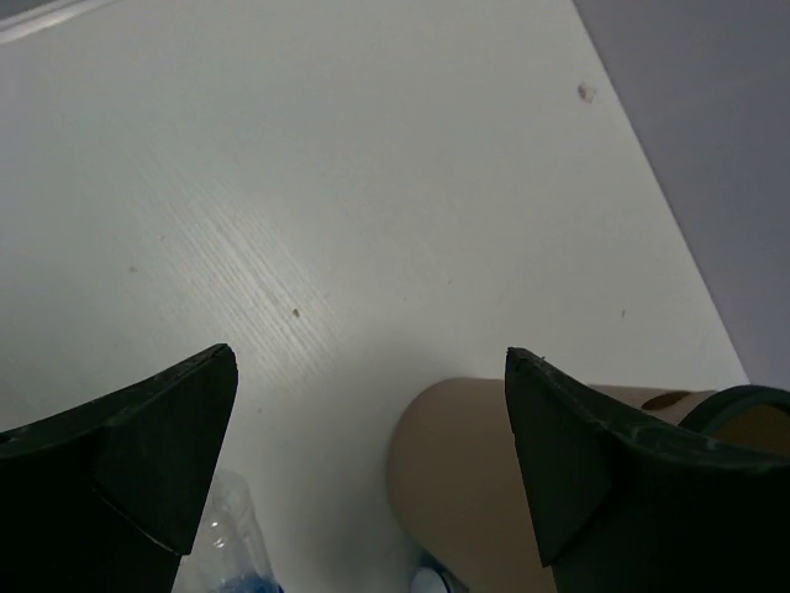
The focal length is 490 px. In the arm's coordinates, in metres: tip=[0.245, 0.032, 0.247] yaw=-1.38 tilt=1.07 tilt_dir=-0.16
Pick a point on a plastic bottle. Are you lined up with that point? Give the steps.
Plastic bottle: pixel (228, 559)
Spot straight below the gripper: (208, 346)
Error right in the picture ≈ 0.020 m
Error up in the picture ≈ -0.157 m
Picture right, in the arm's axes = (cos(yaw), sin(yaw)) = (cos(-1.38), sin(-1.38)) = (0.190, -0.982)
Picture up, in the arm's axes = (-sin(yaw), cos(yaw)) = (0.982, 0.190)
Move = error right · picture right + error up · picture up = 0.020 · (0.190, -0.982) + (-0.157) · (0.982, 0.190) = (-0.150, -0.049) m
Target = tip + move = (0.245, 0.032) + (-0.150, -0.049) = (0.095, -0.017) m
Distance to move = √((-0.150)² + (-0.049)²) = 0.158 m
Lined up (within 0.02 m)? 0.158 ≥ 0.02, so no
